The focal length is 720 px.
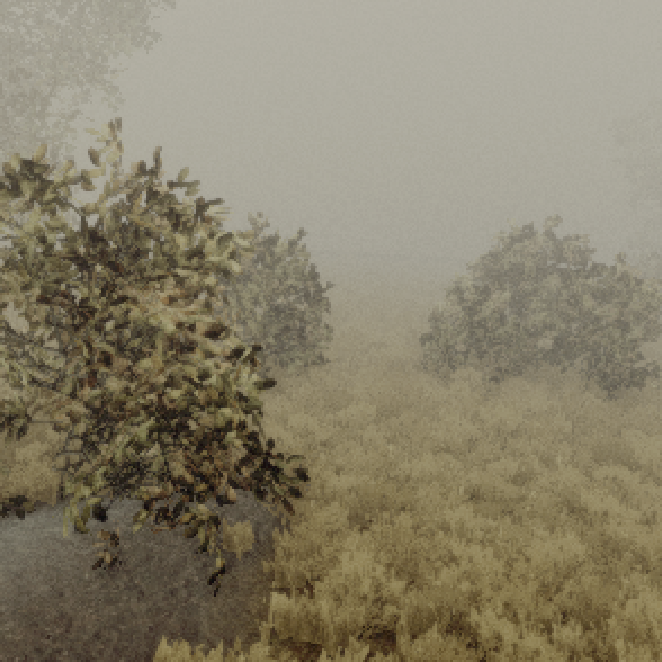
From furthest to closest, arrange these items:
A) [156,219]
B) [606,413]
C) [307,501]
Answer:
1. [606,413]
2. [307,501]
3. [156,219]

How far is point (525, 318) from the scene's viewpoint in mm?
17581

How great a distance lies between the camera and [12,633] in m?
5.24

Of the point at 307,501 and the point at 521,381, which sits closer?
the point at 307,501

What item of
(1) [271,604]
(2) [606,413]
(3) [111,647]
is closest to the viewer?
(3) [111,647]

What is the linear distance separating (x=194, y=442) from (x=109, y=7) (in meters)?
16.6

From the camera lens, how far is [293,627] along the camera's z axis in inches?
225

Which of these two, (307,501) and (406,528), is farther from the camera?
(307,501)

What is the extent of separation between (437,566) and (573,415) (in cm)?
723

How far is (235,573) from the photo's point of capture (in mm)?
6617

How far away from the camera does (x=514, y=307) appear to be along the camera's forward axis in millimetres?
18389

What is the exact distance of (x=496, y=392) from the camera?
14.8 meters

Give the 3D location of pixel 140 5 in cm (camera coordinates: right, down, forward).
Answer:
(-527, -888, 1914)

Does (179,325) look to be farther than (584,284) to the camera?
No

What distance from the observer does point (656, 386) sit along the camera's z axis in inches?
626

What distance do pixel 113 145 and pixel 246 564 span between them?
403cm

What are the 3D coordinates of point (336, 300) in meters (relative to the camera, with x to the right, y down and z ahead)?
(0.06, -1.12, 26.80)

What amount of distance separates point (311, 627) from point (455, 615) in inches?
46.7

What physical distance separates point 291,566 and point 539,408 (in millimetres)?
7583

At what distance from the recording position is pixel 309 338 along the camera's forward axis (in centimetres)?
1310

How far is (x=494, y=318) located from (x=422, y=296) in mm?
15610

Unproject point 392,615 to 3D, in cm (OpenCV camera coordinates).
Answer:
(47, 235, 605)
